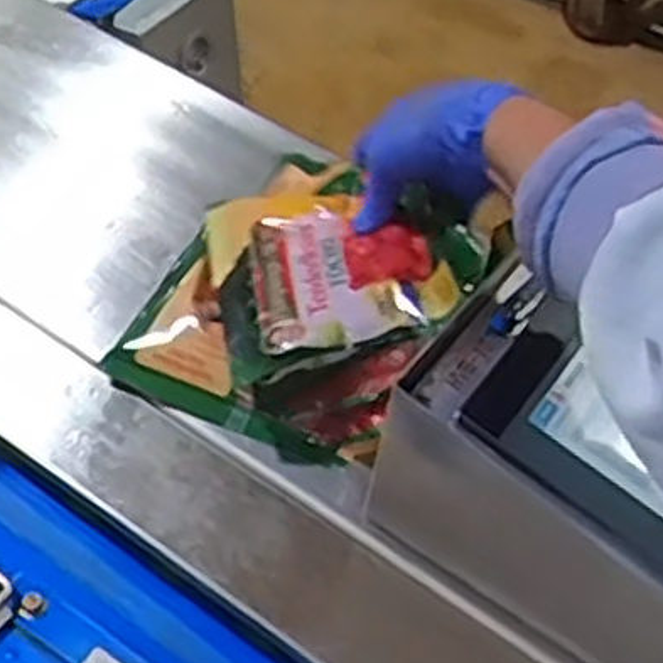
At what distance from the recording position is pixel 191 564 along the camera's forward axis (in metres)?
0.600

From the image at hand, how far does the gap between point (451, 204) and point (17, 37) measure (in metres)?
0.424

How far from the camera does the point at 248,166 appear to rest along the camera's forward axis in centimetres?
80.1

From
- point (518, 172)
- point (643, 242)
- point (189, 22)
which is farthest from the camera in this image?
point (189, 22)

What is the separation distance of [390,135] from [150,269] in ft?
0.667

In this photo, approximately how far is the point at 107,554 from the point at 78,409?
85 mm

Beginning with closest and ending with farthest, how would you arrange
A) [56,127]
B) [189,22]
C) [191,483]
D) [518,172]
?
[518,172], [191,483], [56,127], [189,22]

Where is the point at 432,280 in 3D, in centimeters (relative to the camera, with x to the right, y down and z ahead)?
(5.6, -2.8, 62.2)

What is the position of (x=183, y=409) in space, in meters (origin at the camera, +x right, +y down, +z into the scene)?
(-0.087, 0.045, 0.661)

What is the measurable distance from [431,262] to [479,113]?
93 mm

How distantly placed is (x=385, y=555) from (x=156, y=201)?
306mm

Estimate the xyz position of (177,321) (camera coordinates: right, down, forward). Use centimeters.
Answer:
(-9.4, -0.6, 68.7)

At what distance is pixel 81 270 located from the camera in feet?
2.378

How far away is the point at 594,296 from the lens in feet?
1.528

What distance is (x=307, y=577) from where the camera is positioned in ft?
1.989

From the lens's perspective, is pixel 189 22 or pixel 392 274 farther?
pixel 189 22

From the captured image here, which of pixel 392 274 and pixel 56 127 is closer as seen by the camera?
pixel 392 274

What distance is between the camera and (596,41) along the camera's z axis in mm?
2187

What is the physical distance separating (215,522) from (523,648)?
175 millimetres

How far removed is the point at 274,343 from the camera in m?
0.611

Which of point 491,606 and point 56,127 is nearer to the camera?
point 491,606

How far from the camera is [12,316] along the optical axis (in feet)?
2.287

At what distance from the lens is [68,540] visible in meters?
0.642
